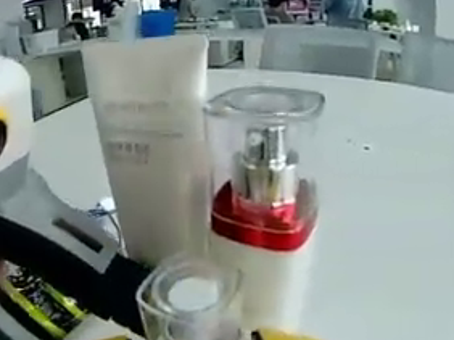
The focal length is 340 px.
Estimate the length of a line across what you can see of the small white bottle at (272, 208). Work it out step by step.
Actual size ≈ 3.8 cm
Edge pixels: (212, 205), (317, 211)
Apparent size = √((317 − 212)² + (211 − 205)²) = 105 px
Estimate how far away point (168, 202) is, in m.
0.14
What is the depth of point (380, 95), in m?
0.71
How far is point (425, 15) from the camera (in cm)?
187.9
